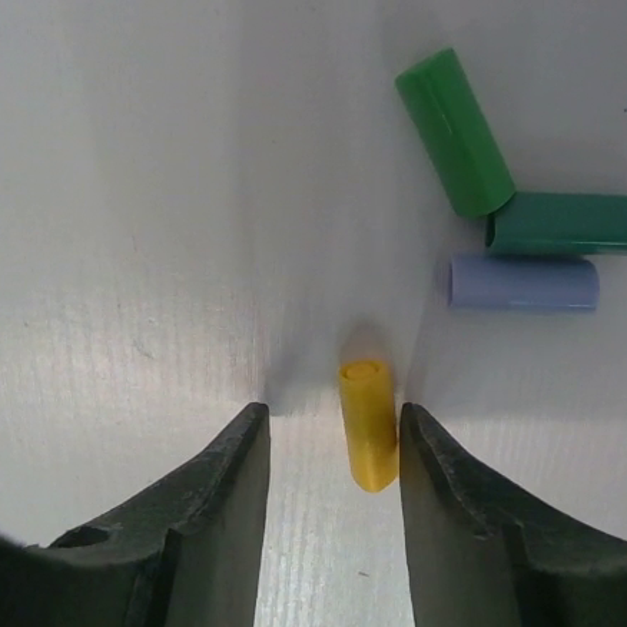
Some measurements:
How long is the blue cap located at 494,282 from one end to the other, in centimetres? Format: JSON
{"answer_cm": 3.0}
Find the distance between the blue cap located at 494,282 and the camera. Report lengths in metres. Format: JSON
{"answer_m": 0.126}
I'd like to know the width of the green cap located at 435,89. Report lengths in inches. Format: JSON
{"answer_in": 0.5}
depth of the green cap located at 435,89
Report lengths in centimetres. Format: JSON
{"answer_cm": 11.3}
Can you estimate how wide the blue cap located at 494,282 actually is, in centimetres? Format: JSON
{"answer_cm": 1.0}
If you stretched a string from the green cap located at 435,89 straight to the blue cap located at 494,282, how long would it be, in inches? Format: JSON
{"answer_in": 1.5}
